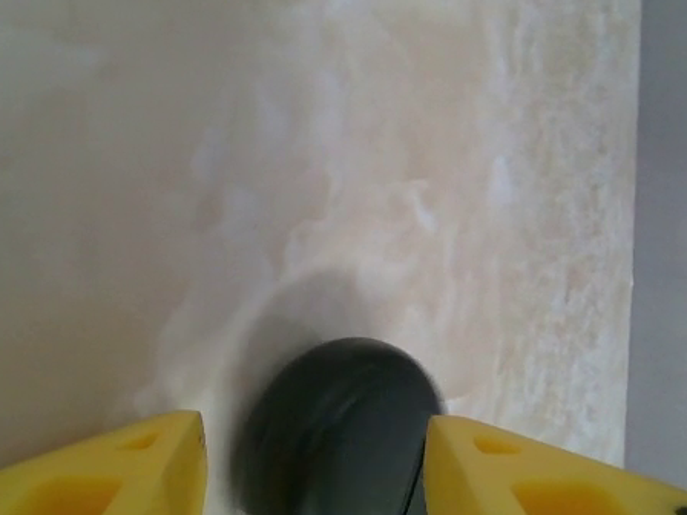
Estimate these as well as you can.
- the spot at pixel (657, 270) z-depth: 42 cm
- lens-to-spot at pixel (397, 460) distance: 12 cm
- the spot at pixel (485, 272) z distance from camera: 19 cm
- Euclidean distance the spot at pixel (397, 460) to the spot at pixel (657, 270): 36 cm
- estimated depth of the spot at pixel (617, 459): 37 cm
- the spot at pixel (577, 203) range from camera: 26 cm
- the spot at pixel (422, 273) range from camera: 16 cm
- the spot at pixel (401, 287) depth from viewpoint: 15 cm
